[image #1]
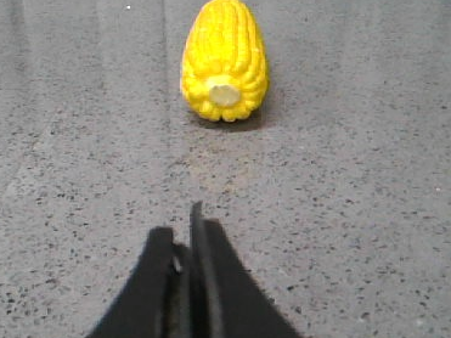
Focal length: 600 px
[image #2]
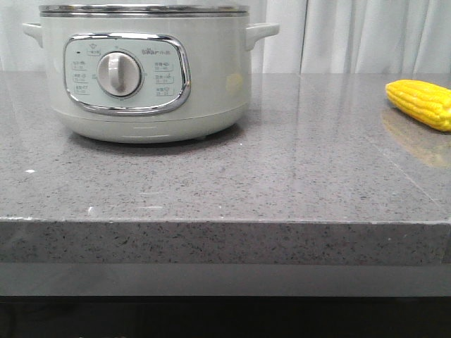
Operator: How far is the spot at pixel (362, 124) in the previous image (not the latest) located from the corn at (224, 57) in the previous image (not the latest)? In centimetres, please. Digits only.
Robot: 9.0
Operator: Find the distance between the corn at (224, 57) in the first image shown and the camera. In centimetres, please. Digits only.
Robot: 32.9
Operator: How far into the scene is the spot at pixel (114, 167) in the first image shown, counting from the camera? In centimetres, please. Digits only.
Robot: 31.2
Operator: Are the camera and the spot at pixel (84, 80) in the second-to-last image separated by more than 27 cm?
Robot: Yes
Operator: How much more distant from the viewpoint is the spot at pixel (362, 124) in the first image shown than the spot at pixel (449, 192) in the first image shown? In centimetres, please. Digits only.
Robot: 5.8
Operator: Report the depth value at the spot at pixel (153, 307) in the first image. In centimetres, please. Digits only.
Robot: 8.5
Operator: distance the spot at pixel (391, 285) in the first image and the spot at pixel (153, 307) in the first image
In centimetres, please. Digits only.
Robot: 17.4
